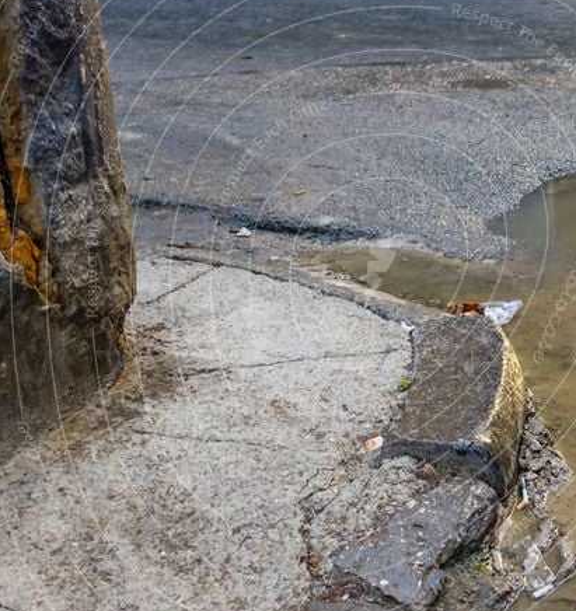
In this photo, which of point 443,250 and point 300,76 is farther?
point 300,76

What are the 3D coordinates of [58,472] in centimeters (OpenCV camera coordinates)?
(-50, 36, 301)

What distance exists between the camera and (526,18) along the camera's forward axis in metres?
7.54

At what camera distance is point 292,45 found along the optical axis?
287 inches

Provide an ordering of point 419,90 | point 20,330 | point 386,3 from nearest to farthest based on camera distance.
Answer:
point 20,330 < point 419,90 < point 386,3

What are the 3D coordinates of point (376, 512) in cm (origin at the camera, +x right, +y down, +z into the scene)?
(18, 43, 284)

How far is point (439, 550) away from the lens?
2740mm

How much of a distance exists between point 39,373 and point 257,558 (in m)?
0.72

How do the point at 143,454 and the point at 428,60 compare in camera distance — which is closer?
the point at 143,454

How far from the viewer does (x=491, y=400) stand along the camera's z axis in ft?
10.4

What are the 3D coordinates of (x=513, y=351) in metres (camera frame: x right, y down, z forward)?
(0.58, 0.12, 3.50)

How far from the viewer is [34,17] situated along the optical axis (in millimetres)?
2938

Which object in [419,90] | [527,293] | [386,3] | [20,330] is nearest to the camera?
[20,330]

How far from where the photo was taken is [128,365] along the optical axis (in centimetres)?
341

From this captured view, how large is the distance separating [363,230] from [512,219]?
0.52 meters

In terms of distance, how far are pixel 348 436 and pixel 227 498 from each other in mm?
349

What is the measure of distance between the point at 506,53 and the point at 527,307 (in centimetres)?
300

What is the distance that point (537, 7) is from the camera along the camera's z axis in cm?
781

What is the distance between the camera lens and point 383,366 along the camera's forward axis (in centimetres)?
340

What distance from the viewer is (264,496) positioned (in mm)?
2906

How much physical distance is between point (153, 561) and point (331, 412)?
2.17 ft

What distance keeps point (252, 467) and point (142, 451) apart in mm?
261

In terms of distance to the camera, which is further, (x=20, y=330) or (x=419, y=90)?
(x=419, y=90)
